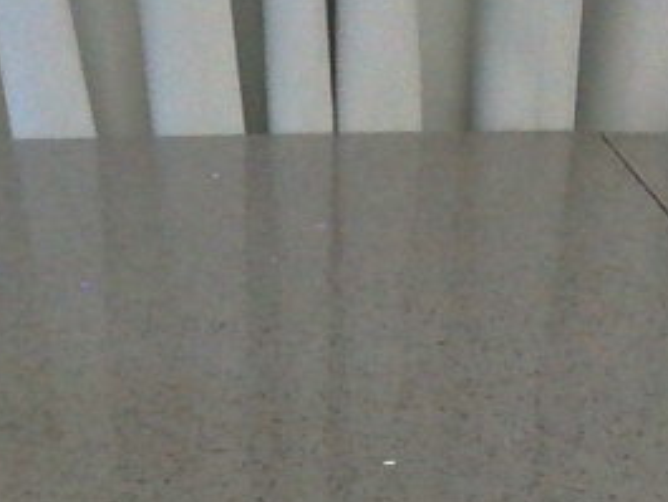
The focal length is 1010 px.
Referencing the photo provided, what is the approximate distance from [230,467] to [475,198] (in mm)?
309

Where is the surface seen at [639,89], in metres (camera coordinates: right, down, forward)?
(0.216, -0.112, 0.736)

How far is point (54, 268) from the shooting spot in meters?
0.520

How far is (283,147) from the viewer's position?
70.4 centimetres

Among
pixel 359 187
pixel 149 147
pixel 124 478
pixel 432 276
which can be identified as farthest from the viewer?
pixel 149 147

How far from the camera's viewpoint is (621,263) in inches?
20.14

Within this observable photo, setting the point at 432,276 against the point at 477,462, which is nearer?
the point at 477,462

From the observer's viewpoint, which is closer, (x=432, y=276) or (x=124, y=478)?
(x=124, y=478)

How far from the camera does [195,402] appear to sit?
0.389m

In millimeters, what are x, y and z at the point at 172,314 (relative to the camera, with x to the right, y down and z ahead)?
(-75, 30, 465)

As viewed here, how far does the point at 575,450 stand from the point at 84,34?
51.2cm

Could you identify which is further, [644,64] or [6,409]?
[644,64]

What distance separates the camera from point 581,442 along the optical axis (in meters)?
0.357

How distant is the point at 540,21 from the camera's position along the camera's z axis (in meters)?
0.712

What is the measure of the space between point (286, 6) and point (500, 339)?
349mm

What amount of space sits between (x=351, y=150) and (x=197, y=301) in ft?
0.817

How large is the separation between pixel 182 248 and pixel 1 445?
19.6 centimetres

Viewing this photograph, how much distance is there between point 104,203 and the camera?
61.0 cm

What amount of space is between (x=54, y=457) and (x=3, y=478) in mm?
19

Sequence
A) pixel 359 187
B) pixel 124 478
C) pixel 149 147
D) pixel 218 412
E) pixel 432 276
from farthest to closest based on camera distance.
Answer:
pixel 149 147 → pixel 359 187 → pixel 432 276 → pixel 218 412 → pixel 124 478

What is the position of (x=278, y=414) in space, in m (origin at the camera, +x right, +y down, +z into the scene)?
(-0.021, 0.062, 0.378)

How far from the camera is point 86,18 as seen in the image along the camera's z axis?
2.396 ft

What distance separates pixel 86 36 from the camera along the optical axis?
2.409ft
